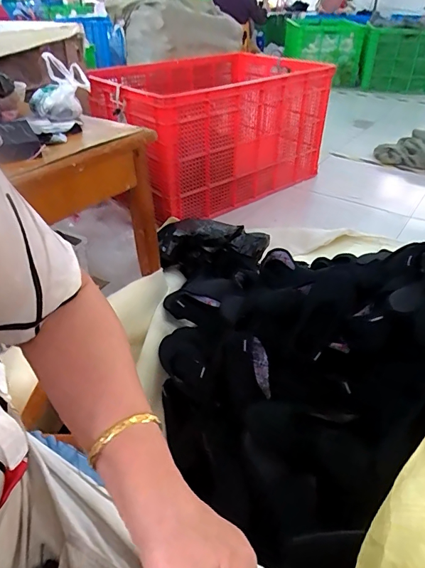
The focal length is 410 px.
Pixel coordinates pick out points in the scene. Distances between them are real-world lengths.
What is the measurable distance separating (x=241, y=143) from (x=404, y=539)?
151.5 centimetres

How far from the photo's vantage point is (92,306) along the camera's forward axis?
14.28 inches

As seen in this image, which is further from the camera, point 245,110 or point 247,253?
point 245,110

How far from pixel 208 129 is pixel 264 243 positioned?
584 mm

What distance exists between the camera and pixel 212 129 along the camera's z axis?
161.5cm

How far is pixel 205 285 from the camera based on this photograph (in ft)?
4.042

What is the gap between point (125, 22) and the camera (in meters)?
2.405

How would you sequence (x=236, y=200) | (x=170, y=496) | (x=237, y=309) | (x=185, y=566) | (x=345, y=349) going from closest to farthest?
(x=185, y=566) → (x=170, y=496) → (x=345, y=349) → (x=237, y=309) → (x=236, y=200)

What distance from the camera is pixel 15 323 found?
316mm

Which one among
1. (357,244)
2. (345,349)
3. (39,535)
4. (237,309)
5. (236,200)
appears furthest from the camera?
(236,200)

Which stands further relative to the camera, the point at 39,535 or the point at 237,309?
the point at 237,309

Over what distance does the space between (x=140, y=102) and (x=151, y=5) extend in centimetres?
110.2

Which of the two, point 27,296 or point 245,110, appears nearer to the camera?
point 27,296

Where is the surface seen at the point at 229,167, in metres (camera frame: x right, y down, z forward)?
(0.071, -0.494, 1.727)

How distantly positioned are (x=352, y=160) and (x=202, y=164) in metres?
1.157

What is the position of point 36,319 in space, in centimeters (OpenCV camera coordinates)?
(-14.1, 2.9, 32.5)

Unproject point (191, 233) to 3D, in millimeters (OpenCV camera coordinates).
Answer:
(-65, -158, 1264)

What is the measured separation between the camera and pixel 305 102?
6.877 ft

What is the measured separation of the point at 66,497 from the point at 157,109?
1361 mm

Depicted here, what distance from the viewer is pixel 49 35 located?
1.492 metres

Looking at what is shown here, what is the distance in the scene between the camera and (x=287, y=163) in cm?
208.7

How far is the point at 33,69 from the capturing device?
141.0cm

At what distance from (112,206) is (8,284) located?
1.460 meters
